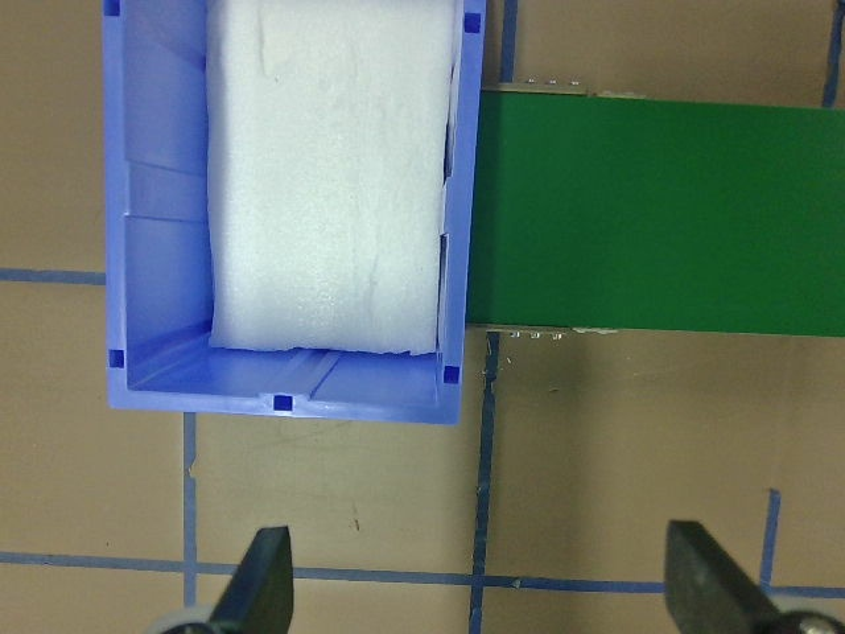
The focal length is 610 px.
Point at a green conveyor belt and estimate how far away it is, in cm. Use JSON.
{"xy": [629, 214], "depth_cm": 40.0}
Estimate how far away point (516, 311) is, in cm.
40.7
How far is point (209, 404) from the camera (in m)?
0.348
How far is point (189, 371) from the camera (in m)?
0.396
